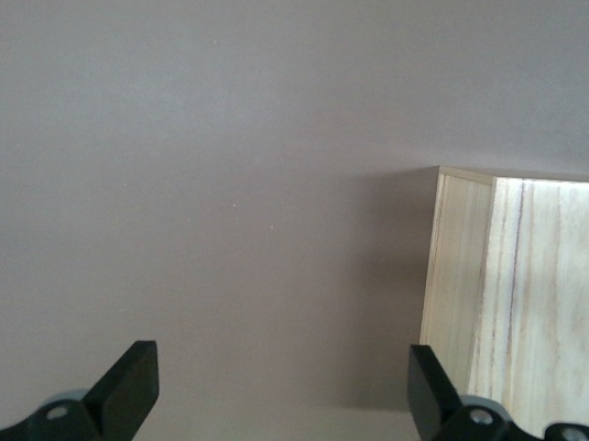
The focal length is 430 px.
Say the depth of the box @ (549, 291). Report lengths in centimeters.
44.6 cm
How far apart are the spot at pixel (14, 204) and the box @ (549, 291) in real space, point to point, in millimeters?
753 mm
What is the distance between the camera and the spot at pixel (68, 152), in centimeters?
65.8 cm
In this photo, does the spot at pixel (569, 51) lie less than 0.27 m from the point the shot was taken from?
no
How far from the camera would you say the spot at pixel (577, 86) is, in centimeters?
60.8 cm
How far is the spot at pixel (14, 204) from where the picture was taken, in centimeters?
67.7 cm
